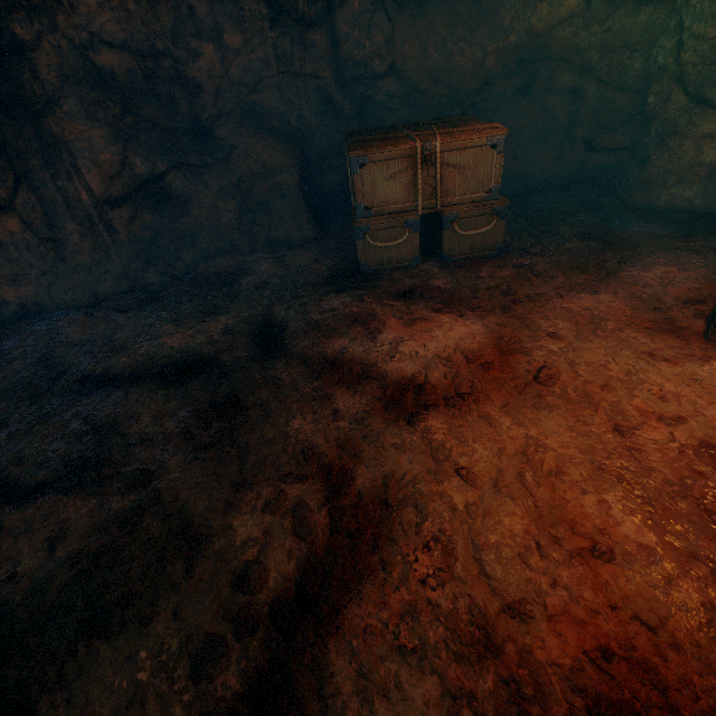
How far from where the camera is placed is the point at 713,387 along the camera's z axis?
3.05m

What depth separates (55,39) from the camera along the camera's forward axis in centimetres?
532

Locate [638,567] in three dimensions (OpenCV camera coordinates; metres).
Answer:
(1.67, 1.25, 2.13)

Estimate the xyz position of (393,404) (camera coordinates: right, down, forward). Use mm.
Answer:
(343, 452, 3488)

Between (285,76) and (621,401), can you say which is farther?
(285,76)

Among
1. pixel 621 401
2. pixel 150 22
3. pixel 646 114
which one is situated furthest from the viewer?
pixel 646 114

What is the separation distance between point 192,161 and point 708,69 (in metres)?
8.57

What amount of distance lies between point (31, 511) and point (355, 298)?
152 inches

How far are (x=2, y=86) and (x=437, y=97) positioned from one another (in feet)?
24.2

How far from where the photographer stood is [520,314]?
431cm

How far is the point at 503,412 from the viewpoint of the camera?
318cm

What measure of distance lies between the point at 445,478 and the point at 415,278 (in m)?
3.36

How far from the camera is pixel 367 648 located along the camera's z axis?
1947mm

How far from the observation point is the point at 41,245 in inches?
223

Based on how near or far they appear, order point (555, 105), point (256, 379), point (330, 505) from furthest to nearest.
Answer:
point (555, 105), point (256, 379), point (330, 505)

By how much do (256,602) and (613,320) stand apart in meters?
4.38

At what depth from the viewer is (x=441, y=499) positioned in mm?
2504

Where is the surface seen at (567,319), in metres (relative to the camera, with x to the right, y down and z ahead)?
(2.41, -0.44, 4.12)

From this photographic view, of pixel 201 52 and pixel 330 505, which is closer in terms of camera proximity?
pixel 330 505

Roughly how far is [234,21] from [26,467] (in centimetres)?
779

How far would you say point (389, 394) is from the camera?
3.59 metres

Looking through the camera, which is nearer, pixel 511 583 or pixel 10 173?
pixel 511 583

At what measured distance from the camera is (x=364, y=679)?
6.13 ft
